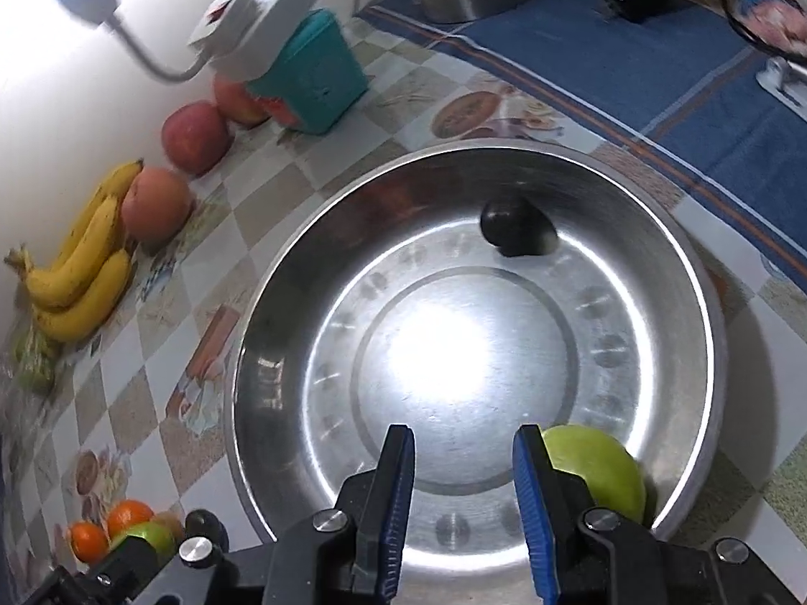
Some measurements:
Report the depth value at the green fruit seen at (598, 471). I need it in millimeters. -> 137mm from the camera.
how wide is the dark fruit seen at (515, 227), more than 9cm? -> no
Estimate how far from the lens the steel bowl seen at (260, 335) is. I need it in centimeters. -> It's 22.5cm away.
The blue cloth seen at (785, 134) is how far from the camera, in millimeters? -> Estimated at 201mm.
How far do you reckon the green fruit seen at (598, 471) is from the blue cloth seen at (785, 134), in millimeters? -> I get 240mm.
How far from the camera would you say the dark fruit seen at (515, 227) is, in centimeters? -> Around 21.1cm.
